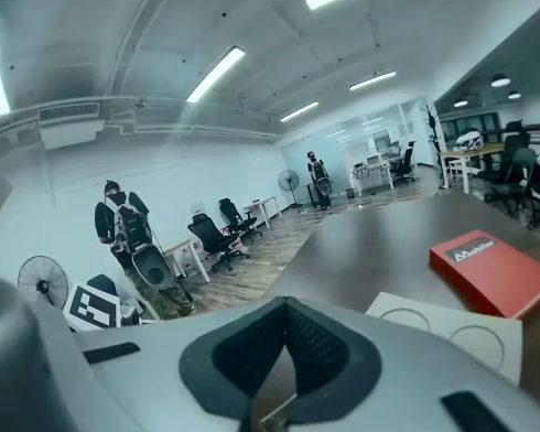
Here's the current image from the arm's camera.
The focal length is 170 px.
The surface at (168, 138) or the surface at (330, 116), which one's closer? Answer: The surface at (168, 138).
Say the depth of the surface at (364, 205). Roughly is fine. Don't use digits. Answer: Eleven feet.
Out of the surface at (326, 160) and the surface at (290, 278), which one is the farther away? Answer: The surface at (326, 160).
